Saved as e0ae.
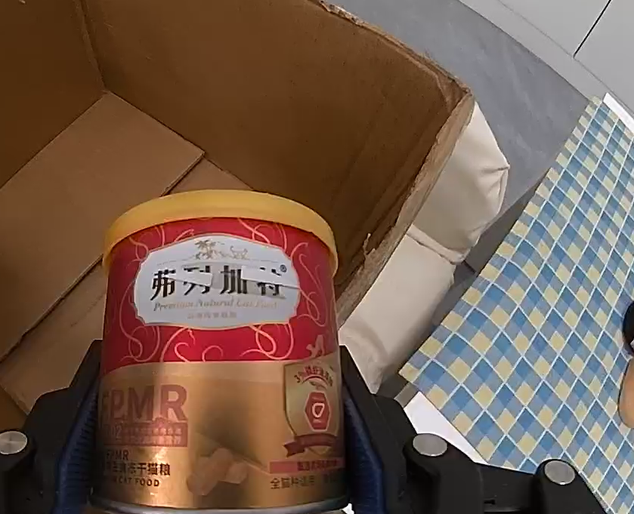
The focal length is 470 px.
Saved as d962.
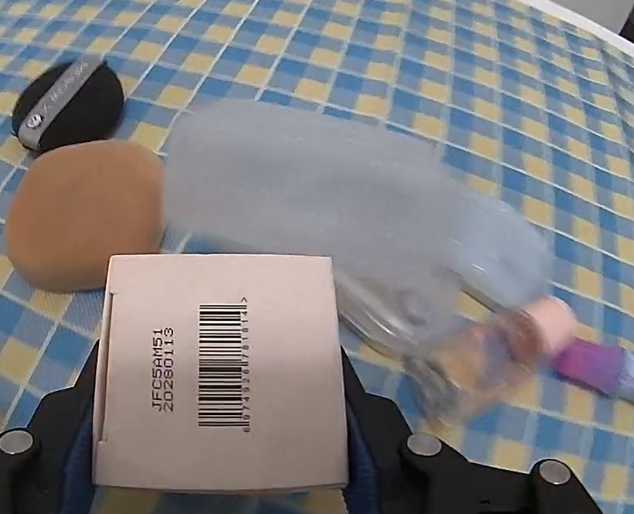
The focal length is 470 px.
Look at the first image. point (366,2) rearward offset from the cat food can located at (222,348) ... 101.7 centimetres
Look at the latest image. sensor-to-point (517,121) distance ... 21.3 centimetres
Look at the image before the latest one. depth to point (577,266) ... 37.3 centimetres
